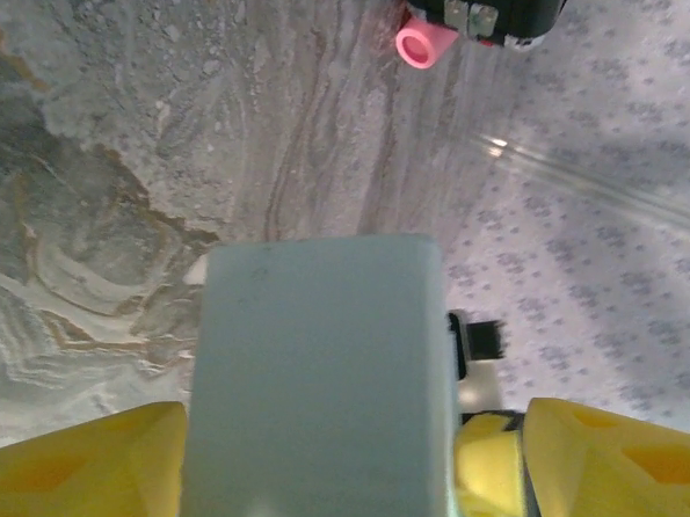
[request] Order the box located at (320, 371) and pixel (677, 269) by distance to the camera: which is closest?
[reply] The box located at (320, 371).
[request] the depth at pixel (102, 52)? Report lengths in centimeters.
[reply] 9.5 cm.
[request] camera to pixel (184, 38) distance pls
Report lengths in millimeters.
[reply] 112 mm.
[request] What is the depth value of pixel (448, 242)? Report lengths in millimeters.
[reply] 678 mm.
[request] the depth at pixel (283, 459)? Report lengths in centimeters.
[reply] 8.3 cm.
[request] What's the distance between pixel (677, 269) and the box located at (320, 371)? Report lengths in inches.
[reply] 33.7 in.
